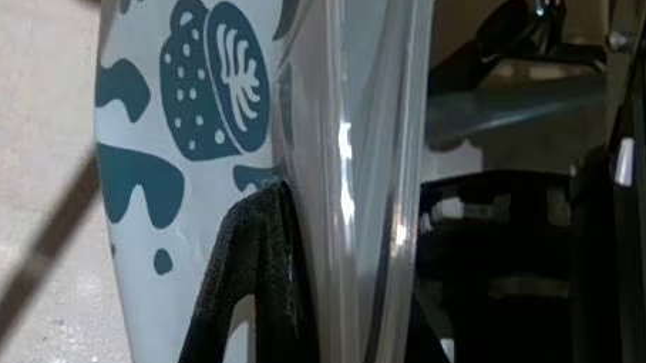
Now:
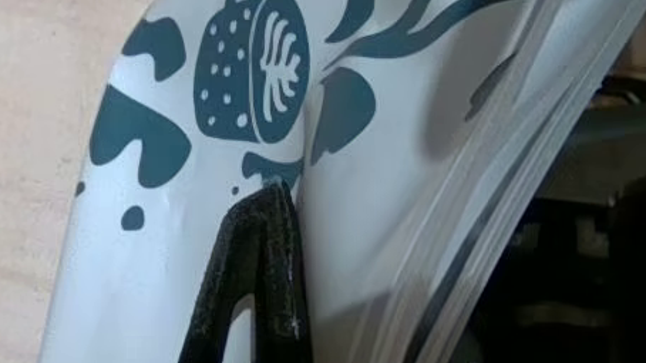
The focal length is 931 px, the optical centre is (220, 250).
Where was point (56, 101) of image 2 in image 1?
out of view
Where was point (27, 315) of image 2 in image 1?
out of view
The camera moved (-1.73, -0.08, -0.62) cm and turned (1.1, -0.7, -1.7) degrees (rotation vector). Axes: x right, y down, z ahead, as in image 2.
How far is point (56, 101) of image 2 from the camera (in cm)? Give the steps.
Match in image 1: out of view, so can't triangulate
Estimated depth ≈ 22.2 cm
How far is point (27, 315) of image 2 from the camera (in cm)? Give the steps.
Match in image 1: out of view, so can't triangulate
Estimated depth ≈ 20.8 cm
